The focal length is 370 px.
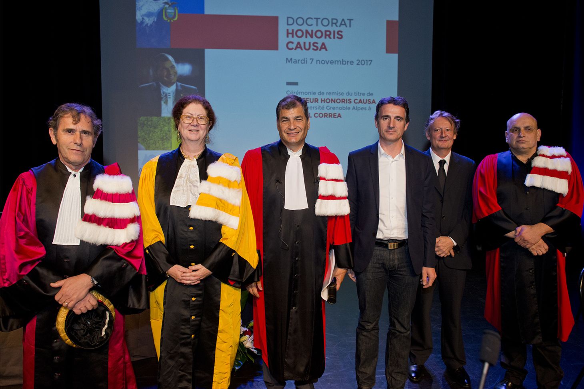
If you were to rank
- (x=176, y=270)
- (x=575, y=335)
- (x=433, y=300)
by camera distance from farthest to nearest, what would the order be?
(x=433, y=300), (x=575, y=335), (x=176, y=270)

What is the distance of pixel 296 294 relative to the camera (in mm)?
2254

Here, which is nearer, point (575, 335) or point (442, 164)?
point (442, 164)

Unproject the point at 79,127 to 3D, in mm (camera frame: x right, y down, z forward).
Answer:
(-1083, -343, 1896)

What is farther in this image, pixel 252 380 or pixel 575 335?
pixel 575 335

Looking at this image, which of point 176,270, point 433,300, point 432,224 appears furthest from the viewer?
point 433,300

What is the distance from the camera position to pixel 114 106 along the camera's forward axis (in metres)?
4.90

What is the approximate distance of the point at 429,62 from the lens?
512 centimetres

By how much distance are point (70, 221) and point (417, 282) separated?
206cm

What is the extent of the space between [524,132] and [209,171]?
2150 millimetres

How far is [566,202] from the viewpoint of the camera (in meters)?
2.51

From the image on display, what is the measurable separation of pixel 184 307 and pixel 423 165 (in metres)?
1.70

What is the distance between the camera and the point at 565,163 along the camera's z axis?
99.3 inches

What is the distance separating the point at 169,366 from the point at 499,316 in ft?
7.31

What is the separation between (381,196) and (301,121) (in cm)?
71

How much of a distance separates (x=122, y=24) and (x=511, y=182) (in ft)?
15.8

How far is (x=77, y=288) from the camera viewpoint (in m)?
1.79

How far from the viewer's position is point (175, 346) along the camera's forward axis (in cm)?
201

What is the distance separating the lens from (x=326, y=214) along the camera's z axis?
221 centimetres

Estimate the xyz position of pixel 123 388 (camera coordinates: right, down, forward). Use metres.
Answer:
(-0.88, 1.01, 1.94)

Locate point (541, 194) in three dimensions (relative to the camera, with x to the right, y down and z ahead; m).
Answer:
(1.70, 0.00, 2.53)

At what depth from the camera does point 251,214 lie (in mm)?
2203

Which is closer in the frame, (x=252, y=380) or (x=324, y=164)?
(x=324, y=164)
